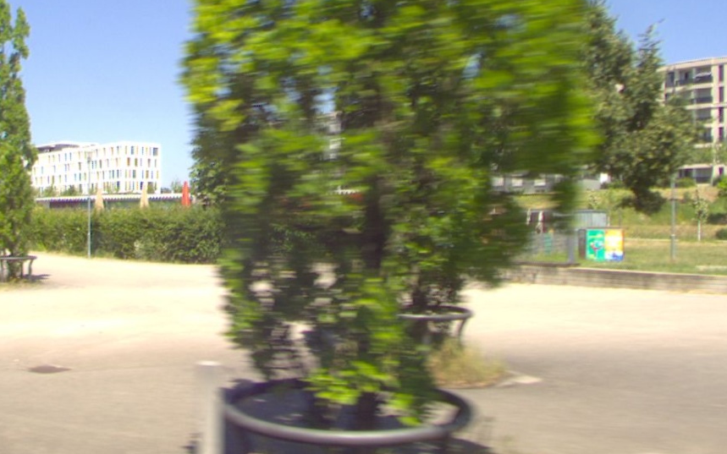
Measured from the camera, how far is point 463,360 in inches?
339

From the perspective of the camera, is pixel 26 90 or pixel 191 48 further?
pixel 26 90

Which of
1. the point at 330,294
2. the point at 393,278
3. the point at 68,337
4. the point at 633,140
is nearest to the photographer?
the point at 330,294

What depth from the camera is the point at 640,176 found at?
69.6ft

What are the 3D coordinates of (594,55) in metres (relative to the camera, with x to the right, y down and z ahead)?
(0.82, -0.60, 3.28)

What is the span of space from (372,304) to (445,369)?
503 centimetres

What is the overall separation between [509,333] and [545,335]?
0.47 metres

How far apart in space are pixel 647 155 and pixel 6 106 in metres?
15.0

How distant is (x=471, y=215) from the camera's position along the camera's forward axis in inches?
174

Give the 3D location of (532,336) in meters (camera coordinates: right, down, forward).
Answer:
(2.17, 1.41, 11.83)

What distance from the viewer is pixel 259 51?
4293 millimetres

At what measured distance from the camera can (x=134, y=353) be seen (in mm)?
10069

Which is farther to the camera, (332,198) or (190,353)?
(190,353)

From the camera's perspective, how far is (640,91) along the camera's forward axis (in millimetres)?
21363

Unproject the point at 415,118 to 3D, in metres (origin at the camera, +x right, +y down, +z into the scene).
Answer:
(0.25, -0.53, 4.38)

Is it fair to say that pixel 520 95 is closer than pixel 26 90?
Yes

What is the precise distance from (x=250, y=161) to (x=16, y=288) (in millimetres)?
15152

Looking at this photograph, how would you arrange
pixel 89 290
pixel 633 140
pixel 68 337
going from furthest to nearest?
pixel 633 140 → pixel 89 290 → pixel 68 337

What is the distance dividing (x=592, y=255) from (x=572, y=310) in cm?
2009

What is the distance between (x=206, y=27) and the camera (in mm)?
3488

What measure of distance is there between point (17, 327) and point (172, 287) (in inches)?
268

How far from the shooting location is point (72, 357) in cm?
984

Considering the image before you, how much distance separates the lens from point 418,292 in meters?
8.67
